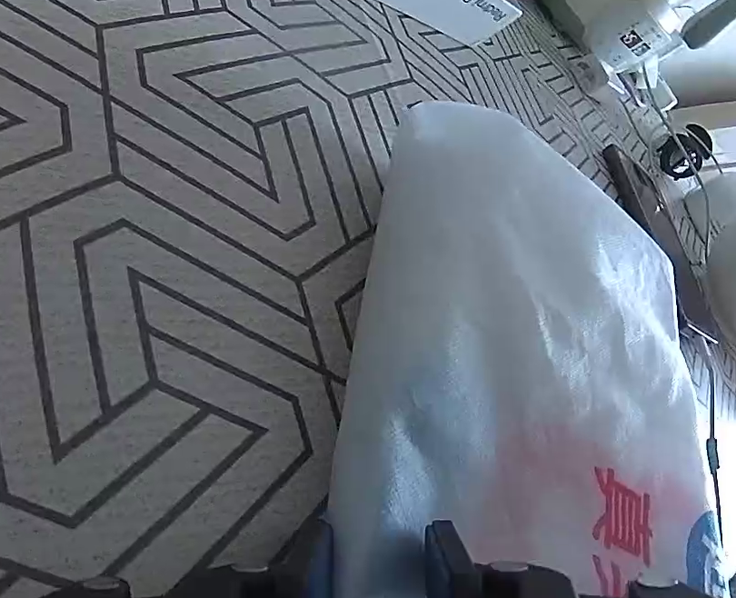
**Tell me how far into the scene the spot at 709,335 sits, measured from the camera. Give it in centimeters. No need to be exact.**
Estimated at 47 centimeters.

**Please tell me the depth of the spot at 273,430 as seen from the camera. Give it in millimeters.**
Approximately 173 millimeters.

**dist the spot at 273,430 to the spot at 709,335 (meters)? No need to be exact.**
I'd say 0.41 meters.

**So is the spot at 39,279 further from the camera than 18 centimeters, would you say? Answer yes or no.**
no

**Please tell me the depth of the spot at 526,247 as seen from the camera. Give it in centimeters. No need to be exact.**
Close to 21 centimeters.

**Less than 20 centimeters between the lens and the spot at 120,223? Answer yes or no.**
yes

